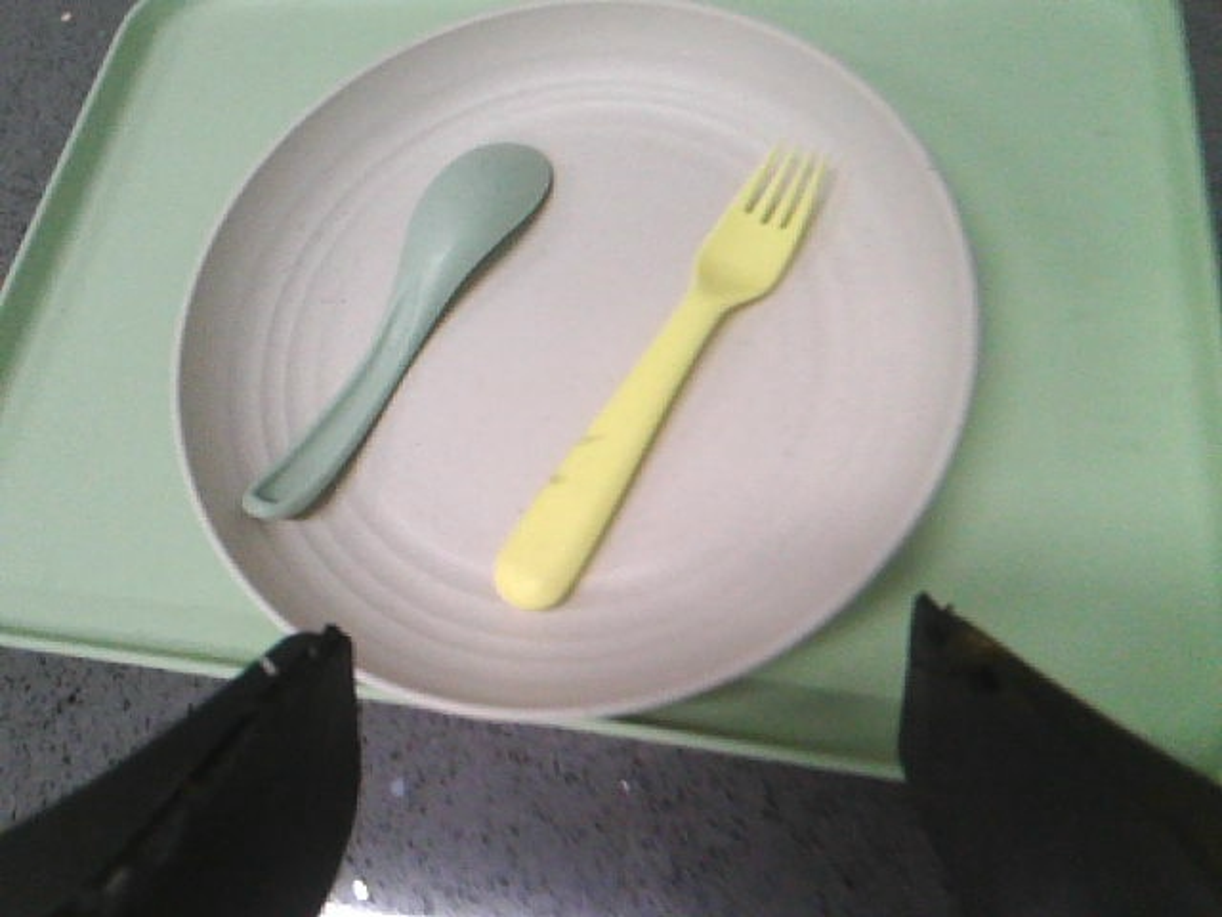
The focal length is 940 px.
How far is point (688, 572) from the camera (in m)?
0.25
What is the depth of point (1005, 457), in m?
0.25
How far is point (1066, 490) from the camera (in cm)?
24.7
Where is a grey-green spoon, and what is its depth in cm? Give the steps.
Location: (403, 327)
Edges: (249, 512), (523, 145)
Size in pixels = √((523 - 249)² + (512 - 145)²) = 458 px
True size ≈ 14.3 cm
Distance from the camera = focal length · true size / size in pixels = 940 · 14.3 / 458 = 29.3 cm
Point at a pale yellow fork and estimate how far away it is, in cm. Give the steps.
Location: (650, 411)
Edges: (512, 605), (812, 155)
Size in pixels = √((812 - 512)² + (605 - 155)²) = 541 px
True size ≈ 16.5 cm
Distance from the camera = focal length · true size / size in pixels = 940 · 16.5 / 541 = 28.7 cm
